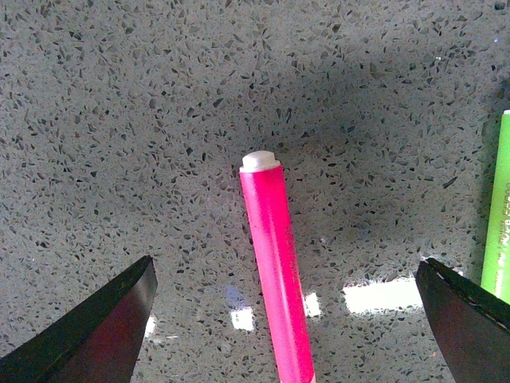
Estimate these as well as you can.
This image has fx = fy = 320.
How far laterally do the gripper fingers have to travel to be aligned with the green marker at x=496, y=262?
Right 0.080 metres.
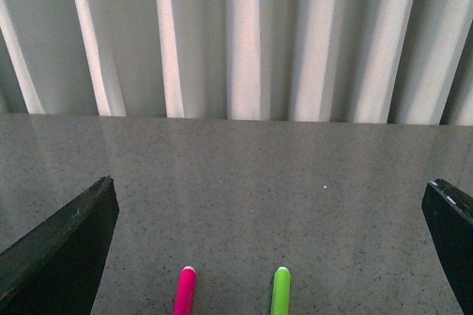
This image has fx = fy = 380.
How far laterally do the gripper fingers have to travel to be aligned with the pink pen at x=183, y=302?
Left 0.055 metres.
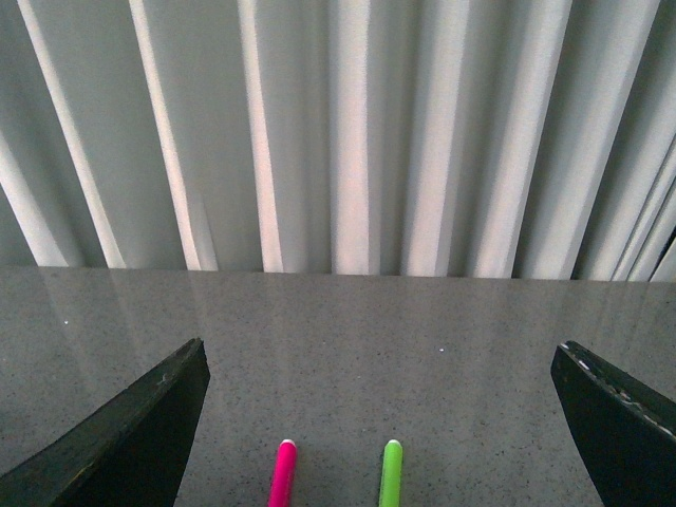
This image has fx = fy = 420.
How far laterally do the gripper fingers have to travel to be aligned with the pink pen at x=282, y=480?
Left 0.055 metres.
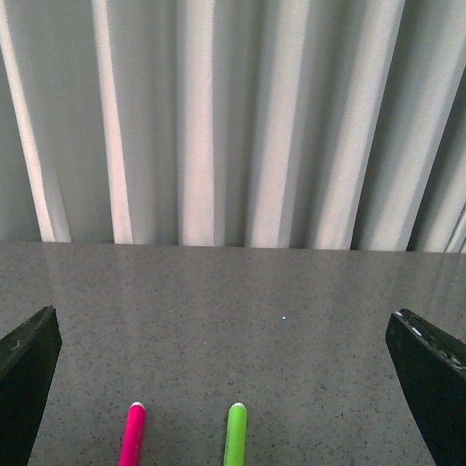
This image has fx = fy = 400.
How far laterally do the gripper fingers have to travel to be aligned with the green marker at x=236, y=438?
Right 0.038 metres.
